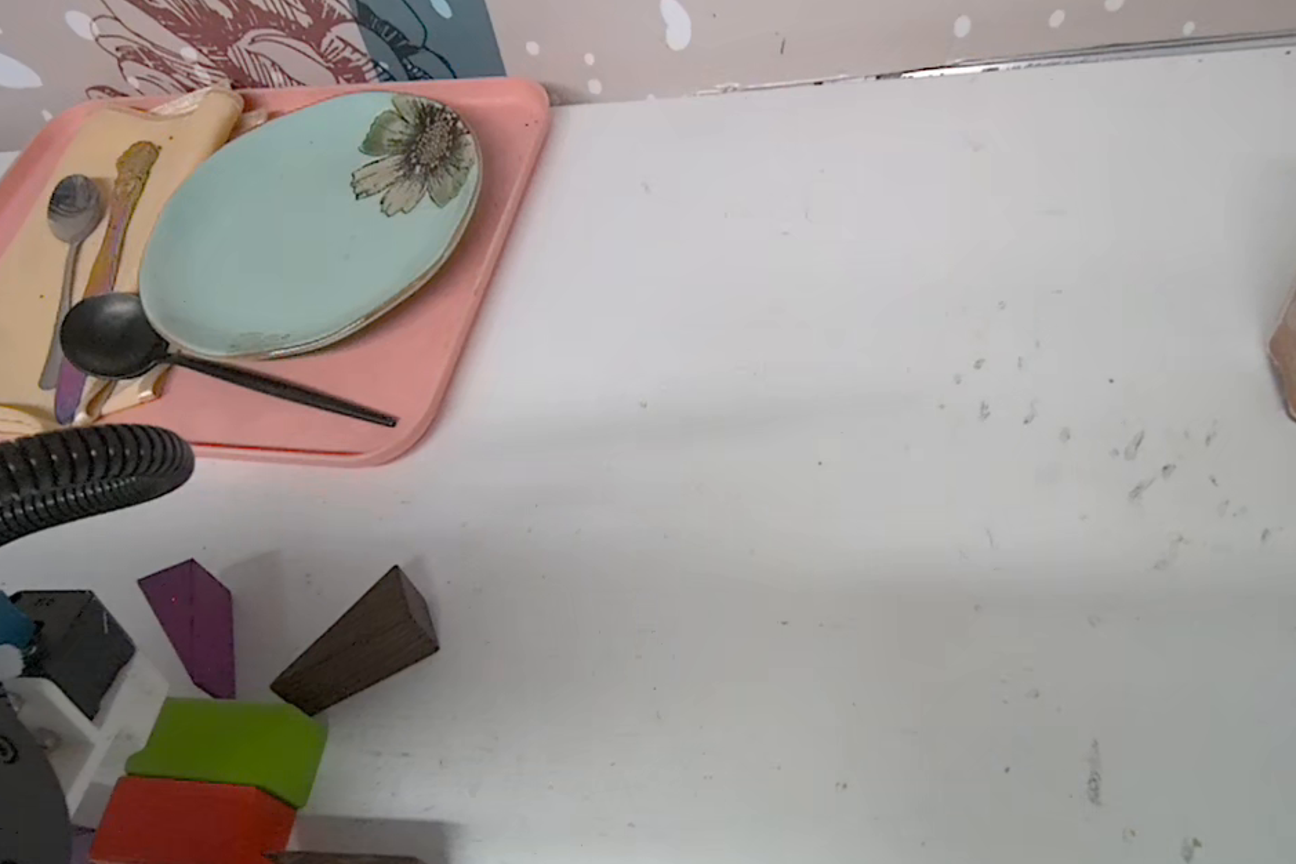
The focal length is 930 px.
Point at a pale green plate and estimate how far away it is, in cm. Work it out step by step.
Location: (316, 218)
Edges: (147, 309), (477, 145)
Span in pixels = √((477 - 147)² + (309 - 145)²) = 369 px
True span ≈ 19.6 cm
Distance from the camera = focal length × true span / span in pixels = 930 × 19.6 / 369 = 49.4 cm
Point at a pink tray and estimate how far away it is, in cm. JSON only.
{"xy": [391, 369], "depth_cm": 46.8}
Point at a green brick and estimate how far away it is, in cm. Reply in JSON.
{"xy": [225, 741], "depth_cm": 34.7}
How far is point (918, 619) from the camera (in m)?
0.35
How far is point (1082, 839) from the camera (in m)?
0.30
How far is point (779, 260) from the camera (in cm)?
46.1
